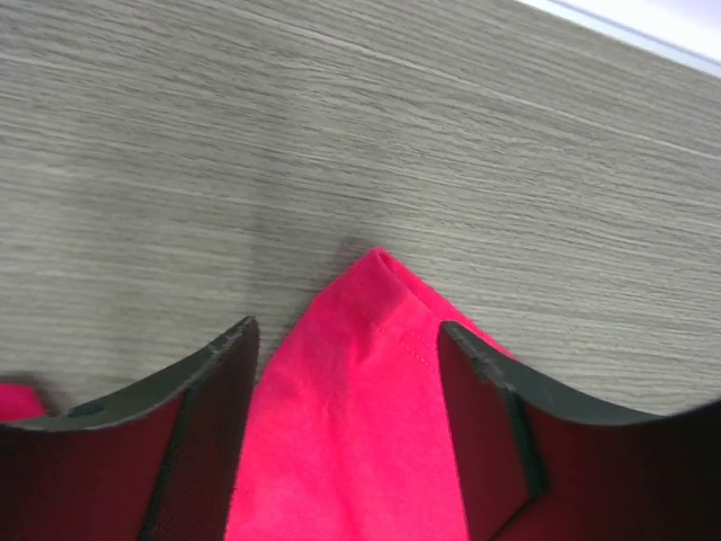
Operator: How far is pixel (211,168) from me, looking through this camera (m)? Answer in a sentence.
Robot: Pixel (211,168) is at a depth of 0.167 m.
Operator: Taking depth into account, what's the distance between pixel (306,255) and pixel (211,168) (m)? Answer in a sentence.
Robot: distance from pixel (306,255) to pixel (211,168) is roughly 0.049 m
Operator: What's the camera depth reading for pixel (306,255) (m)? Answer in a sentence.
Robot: The range from the camera to pixel (306,255) is 0.179 m.
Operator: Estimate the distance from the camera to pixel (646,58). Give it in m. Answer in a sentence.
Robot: The range from the camera to pixel (646,58) is 0.215 m.
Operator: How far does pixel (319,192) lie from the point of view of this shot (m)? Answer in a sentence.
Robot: Pixel (319,192) appears at a camera distance of 0.179 m.
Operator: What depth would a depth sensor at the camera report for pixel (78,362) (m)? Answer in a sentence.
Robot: From the look of it, pixel (78,362) is 0.160 m from the camera.
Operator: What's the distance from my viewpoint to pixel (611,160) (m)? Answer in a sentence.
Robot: Seen from the camera, pixel (611,160) lies at a depth of 0.214 m.
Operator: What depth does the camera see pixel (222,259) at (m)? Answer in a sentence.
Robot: Seen from the camera, pixel (222,259) lies at a depth of 0.171 m.
